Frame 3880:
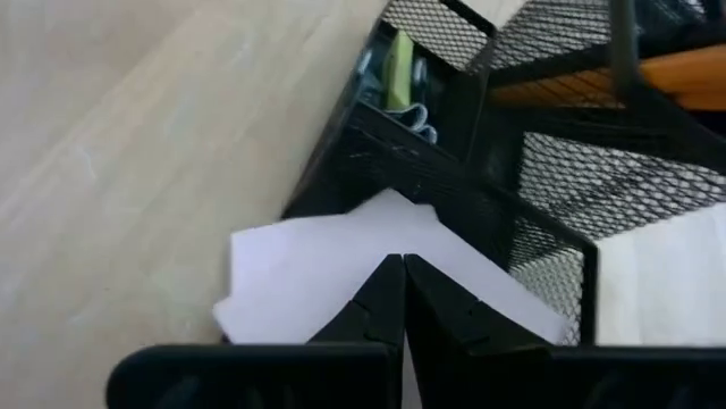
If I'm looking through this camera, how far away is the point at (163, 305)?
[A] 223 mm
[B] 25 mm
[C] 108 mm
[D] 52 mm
[C] 108 mm
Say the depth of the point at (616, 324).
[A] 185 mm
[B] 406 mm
[A] 185 mm
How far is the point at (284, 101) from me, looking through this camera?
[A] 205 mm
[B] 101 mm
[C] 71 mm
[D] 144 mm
[D] 144 mm
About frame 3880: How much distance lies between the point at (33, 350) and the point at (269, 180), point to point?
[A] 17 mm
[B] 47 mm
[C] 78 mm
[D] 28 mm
[C] 78 mm
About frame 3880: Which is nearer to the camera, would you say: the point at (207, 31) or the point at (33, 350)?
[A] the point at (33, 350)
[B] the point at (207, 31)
[A] the point at (33, 350)
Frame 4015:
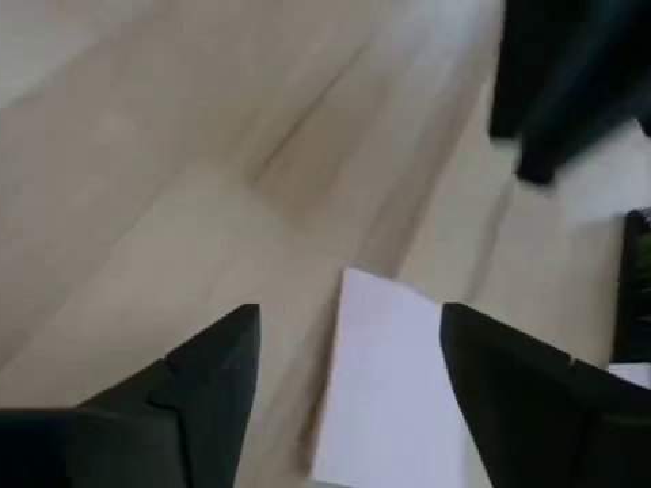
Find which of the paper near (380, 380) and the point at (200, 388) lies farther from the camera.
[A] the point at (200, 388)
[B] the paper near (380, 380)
[B] the paper near (380, 380)
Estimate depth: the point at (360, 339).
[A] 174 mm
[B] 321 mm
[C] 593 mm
[A] 174 mm
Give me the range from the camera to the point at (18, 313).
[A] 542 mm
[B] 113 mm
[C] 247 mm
[B] 113 mm
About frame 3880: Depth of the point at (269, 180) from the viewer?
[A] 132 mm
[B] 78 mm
[A] 132 mm
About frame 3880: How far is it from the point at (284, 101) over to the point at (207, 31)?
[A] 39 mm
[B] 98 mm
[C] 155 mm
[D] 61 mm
[A] 39 mm
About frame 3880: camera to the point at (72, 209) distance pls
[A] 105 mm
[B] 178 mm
[A] 105 mm
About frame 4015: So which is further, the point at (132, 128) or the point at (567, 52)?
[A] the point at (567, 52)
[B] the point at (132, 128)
[B] the point at (132, 128)
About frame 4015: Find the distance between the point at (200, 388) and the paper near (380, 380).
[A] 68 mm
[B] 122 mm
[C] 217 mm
[B] 122 mm
